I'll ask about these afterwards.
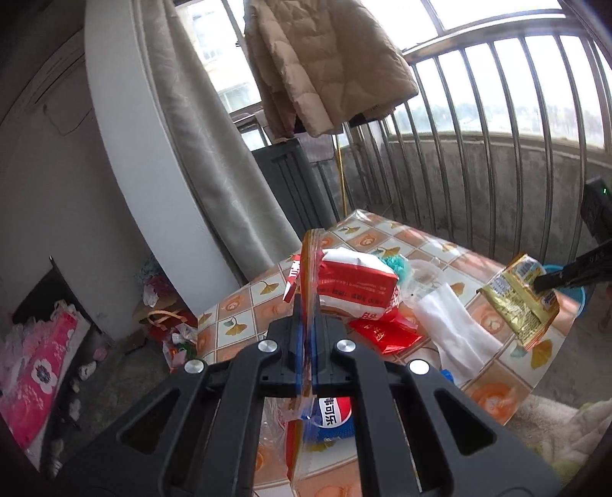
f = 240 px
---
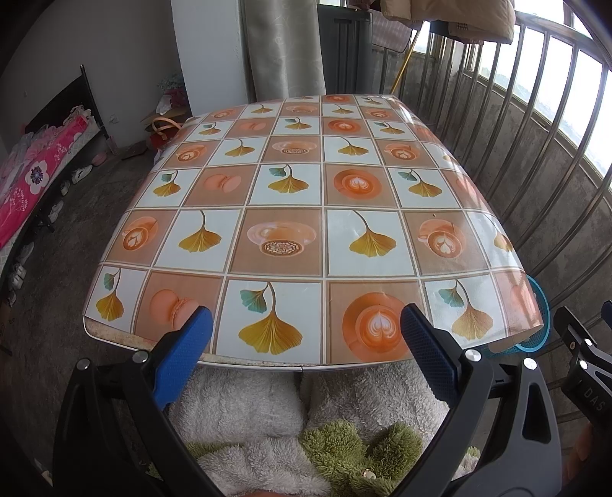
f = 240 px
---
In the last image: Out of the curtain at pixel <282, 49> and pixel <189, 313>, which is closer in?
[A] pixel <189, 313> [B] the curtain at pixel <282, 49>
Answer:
[A] pixel <189, 313>
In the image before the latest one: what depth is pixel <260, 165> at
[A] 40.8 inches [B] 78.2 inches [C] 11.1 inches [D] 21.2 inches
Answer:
[A] 40.8 inches
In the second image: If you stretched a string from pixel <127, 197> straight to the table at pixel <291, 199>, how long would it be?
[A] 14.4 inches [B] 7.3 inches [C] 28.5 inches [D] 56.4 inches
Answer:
[D] 56.4 inches
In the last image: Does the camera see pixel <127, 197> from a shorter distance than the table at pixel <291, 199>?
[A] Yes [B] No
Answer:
[B] No
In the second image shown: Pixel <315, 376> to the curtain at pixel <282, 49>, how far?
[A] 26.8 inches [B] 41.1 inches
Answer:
[B] 41.1 inches
